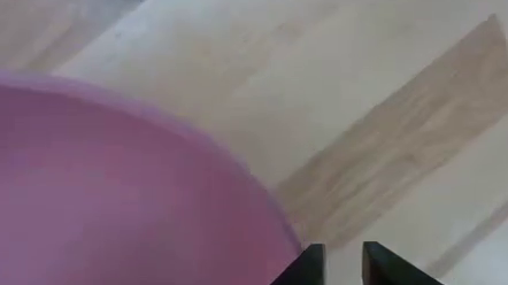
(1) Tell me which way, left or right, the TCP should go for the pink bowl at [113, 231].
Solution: Left, judging by the image.
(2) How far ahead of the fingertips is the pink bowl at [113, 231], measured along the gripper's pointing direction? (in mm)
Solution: 35 mm or so.
